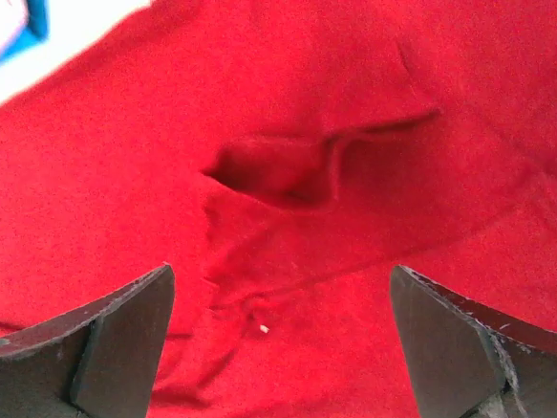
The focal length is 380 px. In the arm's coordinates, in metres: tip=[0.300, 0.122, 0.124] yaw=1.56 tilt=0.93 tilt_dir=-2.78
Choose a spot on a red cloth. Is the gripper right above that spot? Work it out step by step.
Red cloth: pixel (285, 150)
Spot straight below the gripper: (351, 251)
Gap right in the image: about -0.044 m
Gap up in the image: about 0.066 m
Image right, in the arm's axes = (cos(yaw), sin(yaw)) = (cos(1.56), sin(1.56)) = (0.011, 1.000)
Image up, in the arm's axes = (-sin(yaw), cos(yaw)) = (-1.000, 0.011)
Move = gap right * image right + gap up * image up = -0.044 * (0.011, 1.000) + 0.066 * (-1.000, 0.011) = (-0.066, -0.043) m
Goal = tip + move = (0.300, 0.122) + (-0.066, -0.043) = (0.234, 0.079) m
Distance to move = sqrt((-0.066)^2 + (-0.043)^2) = 0.079 m
Lined up (within 0.02 m)? 0.079 >= 0.02, so no
